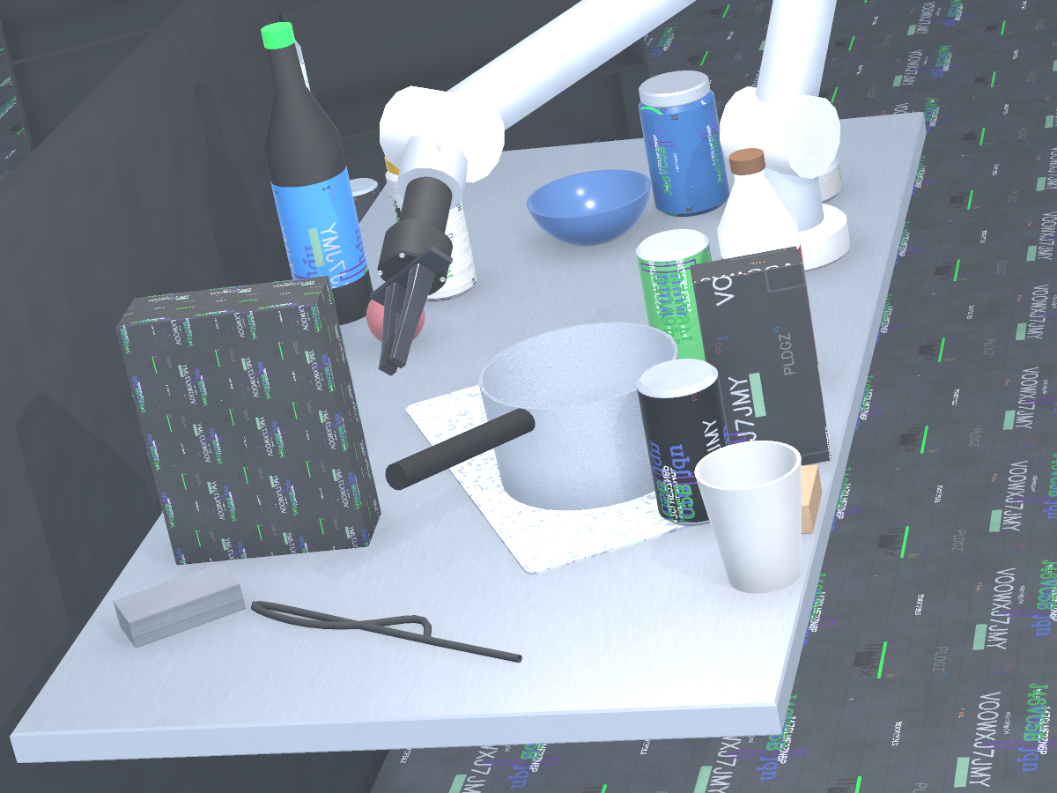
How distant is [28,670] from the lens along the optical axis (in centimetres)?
246.9

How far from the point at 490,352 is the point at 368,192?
1.537 meters

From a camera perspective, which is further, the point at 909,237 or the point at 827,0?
the point at 909,237

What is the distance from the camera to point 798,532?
7.091ft

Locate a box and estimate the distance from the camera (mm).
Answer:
(764, 349), 2303 mm

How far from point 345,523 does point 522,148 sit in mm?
2078

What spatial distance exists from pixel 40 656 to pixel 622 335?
586mm

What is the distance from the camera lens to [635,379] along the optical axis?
2460 millimetres

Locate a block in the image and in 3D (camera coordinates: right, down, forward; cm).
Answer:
(179, 604), at (-28.0, 16.7, 227.1)

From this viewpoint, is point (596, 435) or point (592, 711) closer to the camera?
point (592, 711)

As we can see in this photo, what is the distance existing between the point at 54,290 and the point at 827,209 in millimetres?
756

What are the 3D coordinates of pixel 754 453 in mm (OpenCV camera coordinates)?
(175, 44, 2190)

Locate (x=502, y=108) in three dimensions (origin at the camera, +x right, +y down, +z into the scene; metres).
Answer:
(-0.024, -0.263, 2.588)

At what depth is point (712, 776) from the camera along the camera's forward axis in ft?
10.583

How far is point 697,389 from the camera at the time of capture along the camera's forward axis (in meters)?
2.234

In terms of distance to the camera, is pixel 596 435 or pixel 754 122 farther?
pixel 754 122

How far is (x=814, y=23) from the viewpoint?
268.3cm

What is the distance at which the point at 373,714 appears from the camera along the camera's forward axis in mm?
2106

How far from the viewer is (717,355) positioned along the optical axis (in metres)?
2.304
